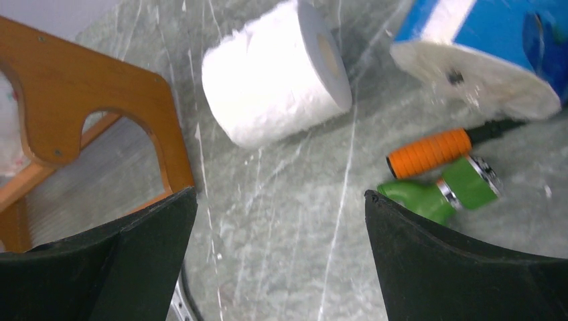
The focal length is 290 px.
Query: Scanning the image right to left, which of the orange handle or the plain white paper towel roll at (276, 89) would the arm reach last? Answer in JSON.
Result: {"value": "the plain white paper towel roll"}
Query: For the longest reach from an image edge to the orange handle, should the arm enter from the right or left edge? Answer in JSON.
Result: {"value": "left"}
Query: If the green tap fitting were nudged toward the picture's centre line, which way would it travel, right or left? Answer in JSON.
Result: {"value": "left"}
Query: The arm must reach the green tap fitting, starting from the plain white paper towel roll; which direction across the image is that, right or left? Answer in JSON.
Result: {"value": "right"}
